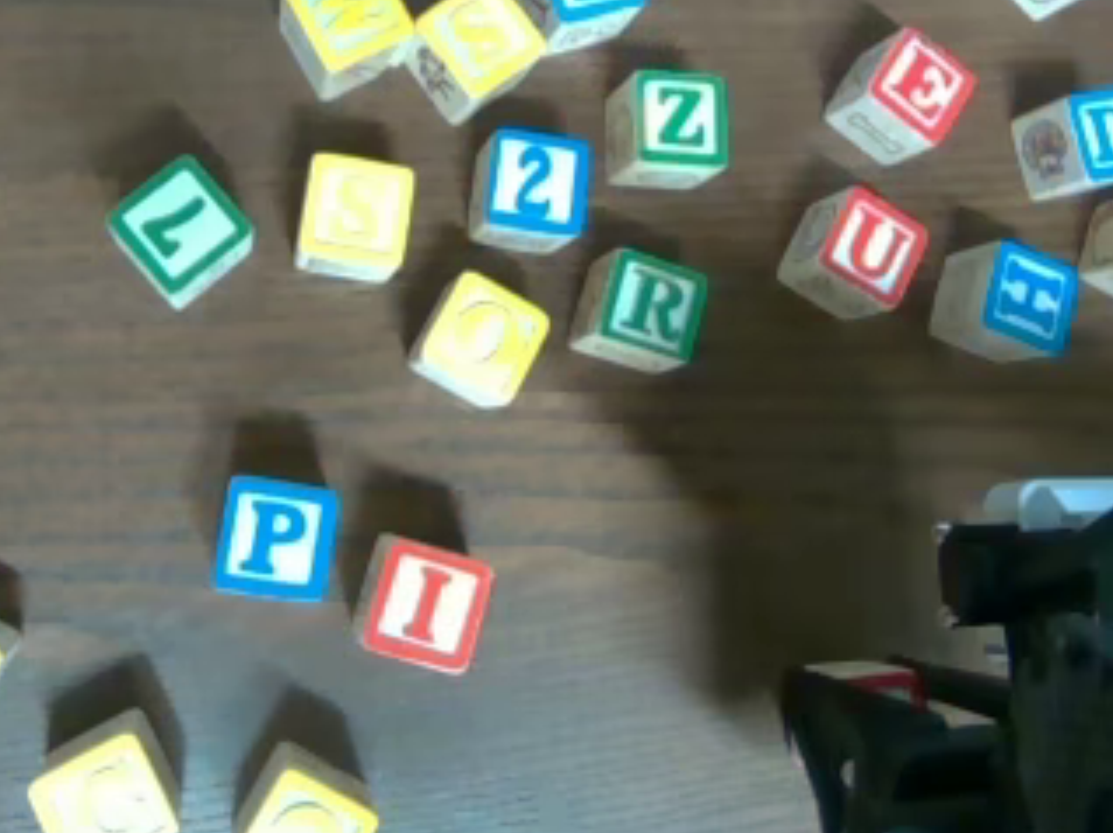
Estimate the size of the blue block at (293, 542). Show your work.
Real size ≈ 3.0 cm
Endpoints: (223, 532), (334, 548)
Size in the image = √((334 - 223)² + (548 - 532)²) = 112 px
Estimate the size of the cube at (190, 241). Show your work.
Real size ≈ 3.3 cm
Endpoints: (145, 187), (221, 278)
Size in the image = √((221 - 145)² + (278 - 187)²) = 119 px
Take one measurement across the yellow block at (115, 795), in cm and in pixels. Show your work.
Real size ≈ 3.4 cm
Endpoints: (42, 832), (167, 770)
Size in the image = √((167 - 42)² + (832 - 770)²) = 140 px
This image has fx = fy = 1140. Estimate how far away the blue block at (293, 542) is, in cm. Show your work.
Depth = focal length · real size / size in the image = 1140 · 3.0 / 112 = 30.5 cm
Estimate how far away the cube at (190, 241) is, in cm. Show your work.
Depth = focal length · real size / size in the image = 1140 · 3.3 / 119 = 31.6 cm
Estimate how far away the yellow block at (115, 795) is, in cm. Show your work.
Depth = focal length · real size / size in the image = 1140 · 3.4 / 140 = 27.7 cm
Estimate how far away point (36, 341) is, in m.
0.334
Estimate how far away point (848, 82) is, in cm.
38.8
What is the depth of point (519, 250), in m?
0.366
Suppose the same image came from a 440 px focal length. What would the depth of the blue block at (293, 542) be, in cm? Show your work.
Depth = focal length · real size / size in the image = 440 · 3.0 / 112 = 11.8 cm
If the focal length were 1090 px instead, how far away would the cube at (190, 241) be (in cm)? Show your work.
Depth = focal length · real size / size in the image = 1090 · 3.3 / 119 = 30.2 cm
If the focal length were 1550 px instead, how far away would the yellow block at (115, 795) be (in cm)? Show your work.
Depth = focal length · real size / size in the image = 1550 · 3.4 / 140 = 37.6 cm
